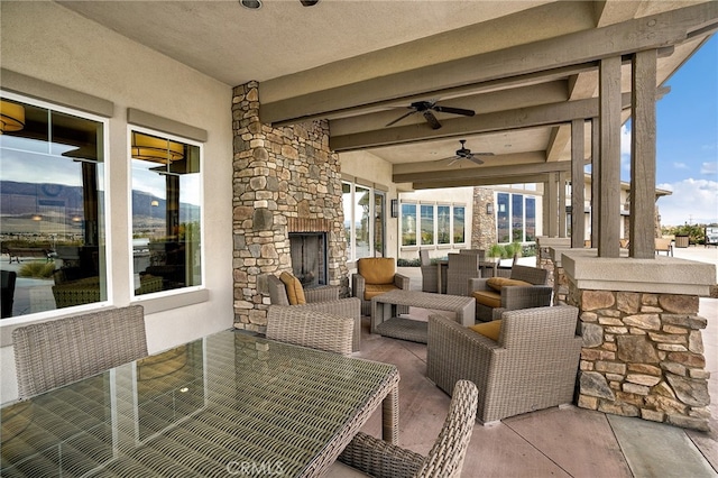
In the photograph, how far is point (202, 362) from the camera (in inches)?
64.7

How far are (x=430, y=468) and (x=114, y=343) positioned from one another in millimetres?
1827

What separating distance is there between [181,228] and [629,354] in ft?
14.8

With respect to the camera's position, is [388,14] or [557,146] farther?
[557,146]

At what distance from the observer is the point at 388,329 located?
13.9ft

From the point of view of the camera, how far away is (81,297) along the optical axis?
311cm

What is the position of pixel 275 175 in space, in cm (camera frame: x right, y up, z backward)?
(-116, 88, -471)

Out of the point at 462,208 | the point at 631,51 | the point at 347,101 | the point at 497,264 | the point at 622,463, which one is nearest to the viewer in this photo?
the point at 622,463

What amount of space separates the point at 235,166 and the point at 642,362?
4.74 meters

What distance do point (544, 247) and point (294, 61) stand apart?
5.31 meters

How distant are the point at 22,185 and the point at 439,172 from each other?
338 inches

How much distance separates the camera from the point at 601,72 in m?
2.98

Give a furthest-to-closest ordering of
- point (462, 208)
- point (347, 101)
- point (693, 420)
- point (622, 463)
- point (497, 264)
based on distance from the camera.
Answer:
point (462, 208)
point (497, 264)
point (347, 101)
point (693, 420)
point (622, 463)

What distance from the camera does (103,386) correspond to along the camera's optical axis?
139 centimetres

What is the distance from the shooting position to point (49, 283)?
2.92 meters

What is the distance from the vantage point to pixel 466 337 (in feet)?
8.45

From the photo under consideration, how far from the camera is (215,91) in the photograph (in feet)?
14.4

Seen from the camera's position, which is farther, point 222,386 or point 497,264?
point 497,264

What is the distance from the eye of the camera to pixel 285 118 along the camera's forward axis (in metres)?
4.37

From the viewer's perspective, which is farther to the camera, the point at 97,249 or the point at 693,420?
the point at 97,249

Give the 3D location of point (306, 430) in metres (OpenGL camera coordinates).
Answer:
(-0.16, -0.59, -1.05)

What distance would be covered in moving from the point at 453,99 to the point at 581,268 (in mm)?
3390

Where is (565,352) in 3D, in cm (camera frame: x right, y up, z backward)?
(151, -83, -247)
